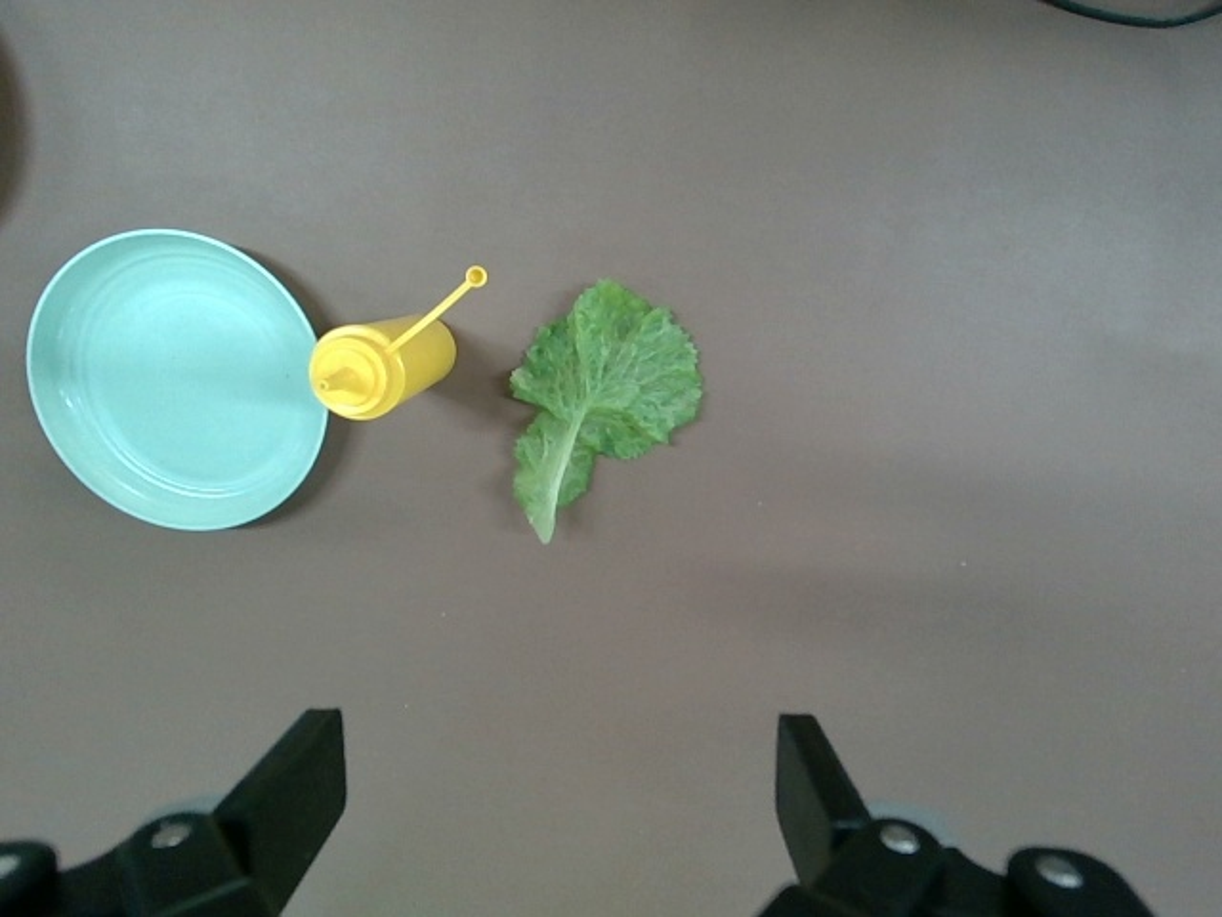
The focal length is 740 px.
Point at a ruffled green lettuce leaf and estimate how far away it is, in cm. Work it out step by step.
Pixel: (602, 394)
Edges: (516, 458), (677, 323)
Span in pixels = sqrt((677 - 516)^2 + (458 - 323)^2) = 210 px
Actual span: about 14.0 cm
Depth = focal length * actual span / span in pixels = 740 * 14.0 / 210 = 49.3 cm
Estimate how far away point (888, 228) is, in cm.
48.0
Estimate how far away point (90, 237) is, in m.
0.487
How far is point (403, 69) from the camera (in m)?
0.461
